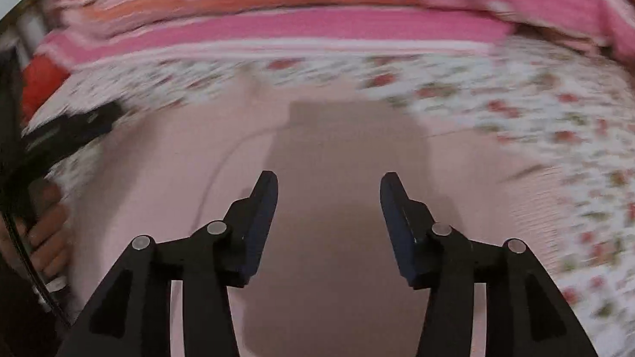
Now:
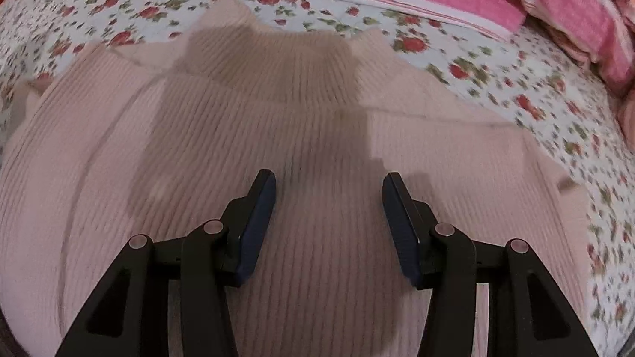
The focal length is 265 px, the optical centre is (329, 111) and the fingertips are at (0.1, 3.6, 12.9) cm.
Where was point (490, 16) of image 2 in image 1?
[465, 36]
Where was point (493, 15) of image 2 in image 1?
[468, 35]
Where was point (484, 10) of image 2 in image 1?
[458, 34]
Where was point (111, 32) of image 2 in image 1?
[171, 99]
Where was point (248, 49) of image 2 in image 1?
[263, 103]
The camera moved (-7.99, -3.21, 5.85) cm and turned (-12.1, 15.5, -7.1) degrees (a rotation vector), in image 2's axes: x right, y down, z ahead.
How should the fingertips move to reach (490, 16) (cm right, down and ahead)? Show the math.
Same point in image 1: (465, 36)
Lens distortion: too large to triangulate
Depth ≈ 24.6 cm
Right of the camera ≈ 18.3 cm
Down from the camera ≈ -10.9 cm
From the fingertips = (right, down, depth) - fingertips = (18.3, -10.9, 24.6) - (0.1, 3.6, 12.9) = (18.2, -14.5, 11.7) cm
Would the fingertips close on that exact spot? no
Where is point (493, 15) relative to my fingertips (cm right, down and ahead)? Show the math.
Same point in image 1: (468, 35)
Lens distortion: too large to triangulate
Depth ≈ 24.8 cm
Right of the camera ≈ 18.9 cm
Down from the camera ≈ -11.1 cm
From the fingertips = (right, down, depth) - fingertips = (18.9, -11.1, 24.8) - (0.1, 3.6, 12.9) = (18.8, -14.7, 11.9) cm
Would the fingertips close on that exact spot? no
